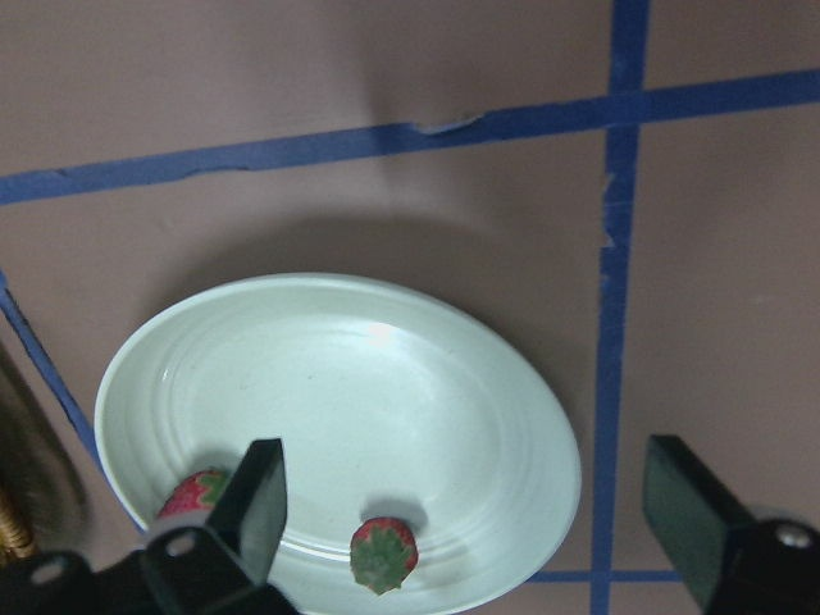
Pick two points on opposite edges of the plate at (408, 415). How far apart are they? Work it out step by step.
Physical span ≈ 18.8 cm
Edges: (138, 331), (552, 553)
Span in the image = √((552 - 138)² + (553 - 331)²) = 470 px
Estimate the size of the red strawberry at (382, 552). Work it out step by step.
Physical span ≈ 3.1 cm
Edges: (371, 519), (394, 588)
Span in the image = √((394 - 371)² + (588 - 519)²) = 73 px
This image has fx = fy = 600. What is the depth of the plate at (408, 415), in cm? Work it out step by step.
Depth = focal length × physical span / span in the image = 600 × 18.8 / 470 = 24.0 cm
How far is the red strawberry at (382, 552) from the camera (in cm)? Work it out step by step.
Depth = focal length × physical span / span in the image = 600 × 3.1 / 73 = 25.5 cm
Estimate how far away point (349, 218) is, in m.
0.205
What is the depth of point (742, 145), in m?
0.180
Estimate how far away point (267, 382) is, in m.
0.240
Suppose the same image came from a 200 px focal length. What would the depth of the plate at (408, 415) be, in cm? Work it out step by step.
Depth = focal length × physical span / span in the image = 200 × 18.8 / 470 = 8.0 cm
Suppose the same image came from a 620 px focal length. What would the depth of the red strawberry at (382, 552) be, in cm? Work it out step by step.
Depth = focal length × physical span / span in the image = 620 × 3.1 / 73 = 26.3 cm
